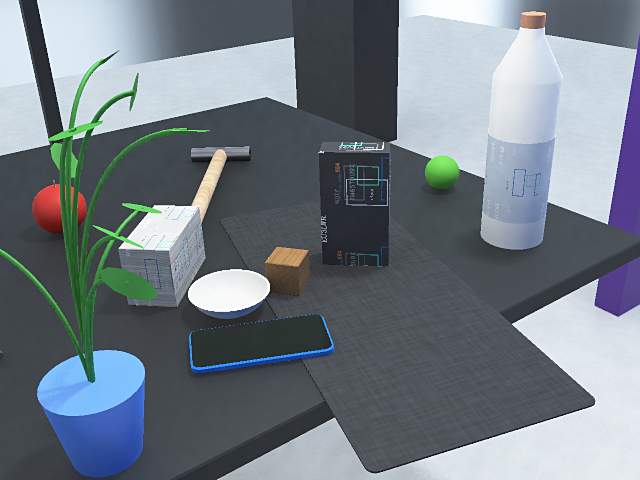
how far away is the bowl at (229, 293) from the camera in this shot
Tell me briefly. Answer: About 89.6 cm from the camera.
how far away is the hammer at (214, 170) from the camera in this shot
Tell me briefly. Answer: About 123.2 cm from the camera.
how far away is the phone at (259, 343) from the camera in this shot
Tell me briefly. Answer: About 78.7 cm from the camera.
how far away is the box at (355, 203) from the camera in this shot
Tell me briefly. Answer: About 91.3 cm from the camera.
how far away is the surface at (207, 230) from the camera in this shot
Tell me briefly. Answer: About 107.4 cm from the camera.
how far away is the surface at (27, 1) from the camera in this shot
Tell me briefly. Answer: About 264.8 cm from the camera.
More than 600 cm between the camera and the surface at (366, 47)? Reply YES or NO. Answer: NO
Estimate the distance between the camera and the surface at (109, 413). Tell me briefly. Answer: 58.9 cm from the camera.
